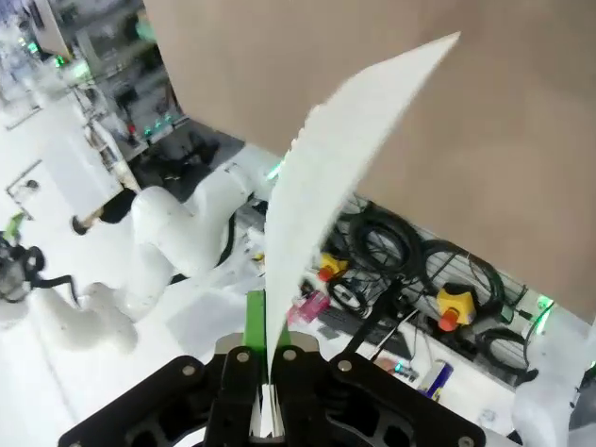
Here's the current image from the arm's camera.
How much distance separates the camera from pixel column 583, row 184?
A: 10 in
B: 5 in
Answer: A
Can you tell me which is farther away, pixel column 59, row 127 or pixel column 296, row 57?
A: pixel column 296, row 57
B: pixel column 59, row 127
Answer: B
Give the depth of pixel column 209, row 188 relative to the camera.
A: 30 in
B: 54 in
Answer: A
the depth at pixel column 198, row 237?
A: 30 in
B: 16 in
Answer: A
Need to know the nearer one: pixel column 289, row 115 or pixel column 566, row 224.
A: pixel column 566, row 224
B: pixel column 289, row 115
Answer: A
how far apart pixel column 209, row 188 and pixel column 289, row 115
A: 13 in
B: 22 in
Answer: A
